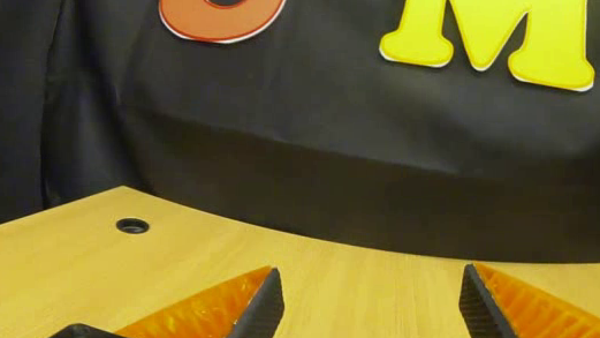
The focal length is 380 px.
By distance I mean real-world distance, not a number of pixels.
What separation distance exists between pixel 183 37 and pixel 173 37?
2.3cm

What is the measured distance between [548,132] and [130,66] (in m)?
0.730

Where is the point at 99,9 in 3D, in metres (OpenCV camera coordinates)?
(-0.420, -0.327, 0.592)

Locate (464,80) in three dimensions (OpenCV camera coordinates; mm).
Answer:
(236, -144, 478)

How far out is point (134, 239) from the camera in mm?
463

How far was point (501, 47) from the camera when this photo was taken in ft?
1.483

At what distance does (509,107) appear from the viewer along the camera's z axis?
46.5cm

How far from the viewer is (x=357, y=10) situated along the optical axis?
50.4 cm

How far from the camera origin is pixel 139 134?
63.9cm

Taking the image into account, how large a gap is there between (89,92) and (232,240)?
0.442 m

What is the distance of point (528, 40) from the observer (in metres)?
0.436

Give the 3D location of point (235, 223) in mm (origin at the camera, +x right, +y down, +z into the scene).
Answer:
(-112, 105, 619)

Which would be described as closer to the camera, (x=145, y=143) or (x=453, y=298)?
(x=453, y=298)

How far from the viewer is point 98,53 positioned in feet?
2.020

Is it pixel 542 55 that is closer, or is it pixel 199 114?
pixel 542 55

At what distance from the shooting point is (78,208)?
51.8 centimetres

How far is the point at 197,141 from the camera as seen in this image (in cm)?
60.9

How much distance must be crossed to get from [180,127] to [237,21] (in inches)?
8.77

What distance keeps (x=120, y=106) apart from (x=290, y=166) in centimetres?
35.6

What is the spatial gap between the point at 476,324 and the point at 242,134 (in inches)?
19.97
